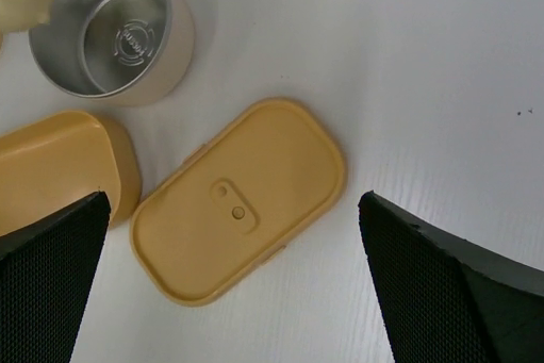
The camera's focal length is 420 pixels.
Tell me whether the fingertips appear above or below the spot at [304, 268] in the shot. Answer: above
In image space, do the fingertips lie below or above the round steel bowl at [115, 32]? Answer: below
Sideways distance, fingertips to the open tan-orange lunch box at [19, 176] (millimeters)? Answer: 197 mm to the left
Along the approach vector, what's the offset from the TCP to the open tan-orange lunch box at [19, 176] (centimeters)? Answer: 13.8 cm
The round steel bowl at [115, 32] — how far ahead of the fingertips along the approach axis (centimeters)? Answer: 22.5 cm
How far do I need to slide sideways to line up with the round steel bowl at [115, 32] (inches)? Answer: 4.1 in to the left
